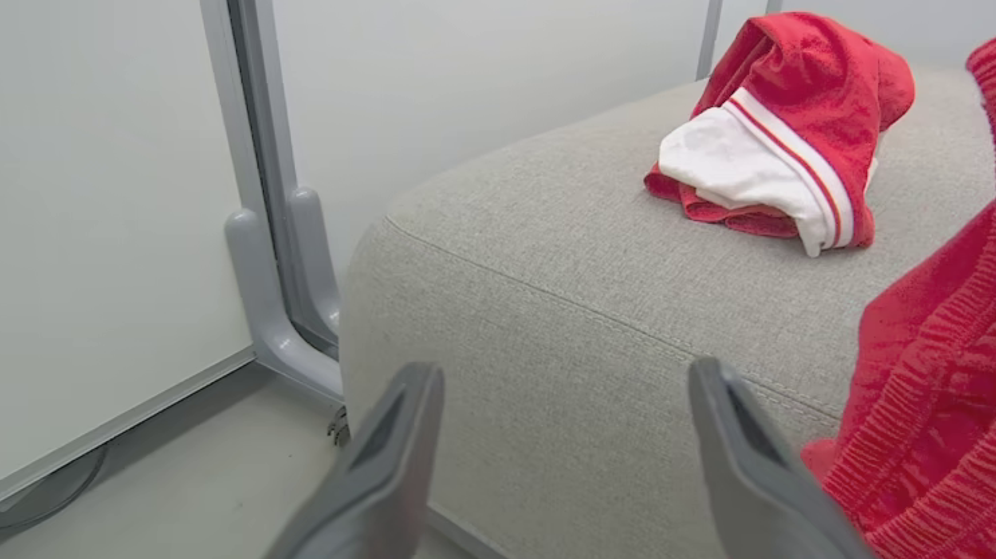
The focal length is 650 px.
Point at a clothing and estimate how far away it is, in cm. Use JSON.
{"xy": [767, 165], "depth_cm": 40.9}
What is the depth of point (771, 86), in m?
0.423
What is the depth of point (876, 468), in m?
0.220
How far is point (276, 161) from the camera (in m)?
0.722
